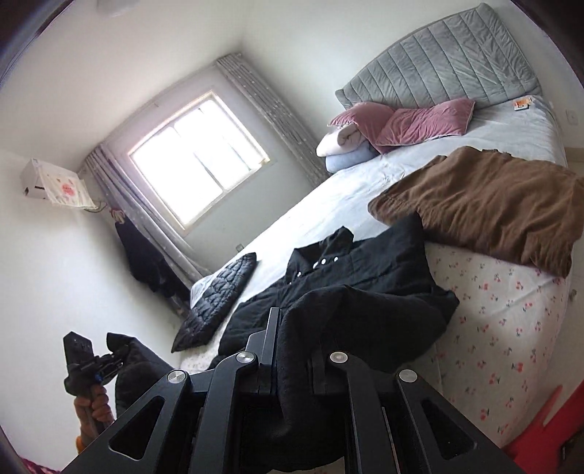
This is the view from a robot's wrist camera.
Measured in 3D, the distance from the spot at pixel <343, 121> to the spot at pixel <192, 361> is 1.74 meters.
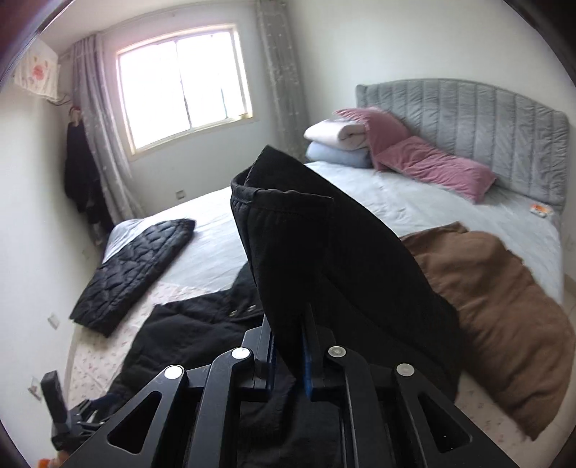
Measured in 3D, the distance from the spot at pixel <108, 332> to the spot at pixel <161, 169> is 1.88 meters.
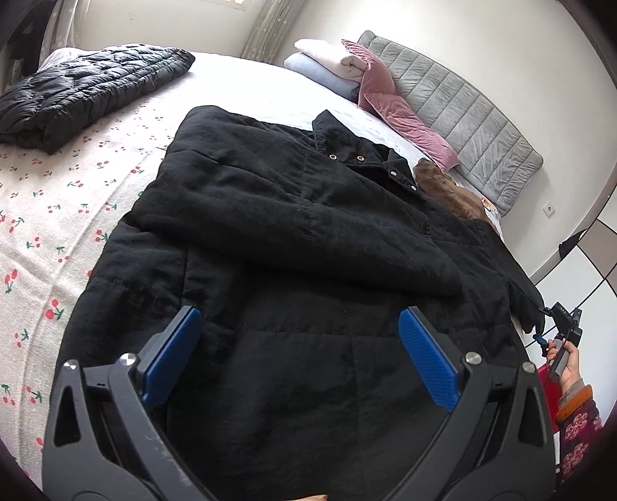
Measured in 3D, the distance from the spot at pixel <100, 249> to the spot at pixel <440, 304> is 0.32 meters.
